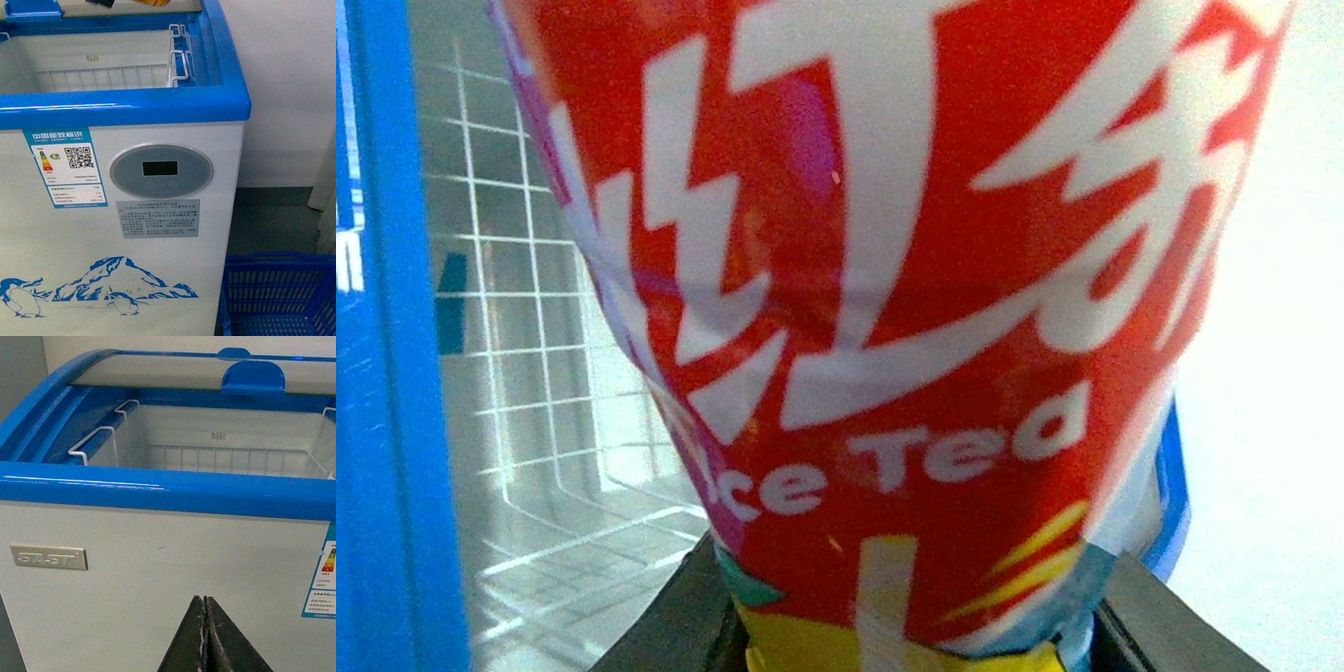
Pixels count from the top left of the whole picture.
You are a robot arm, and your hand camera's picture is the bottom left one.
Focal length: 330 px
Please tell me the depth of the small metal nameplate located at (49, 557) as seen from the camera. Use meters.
0.294
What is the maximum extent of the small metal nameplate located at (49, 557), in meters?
0.068
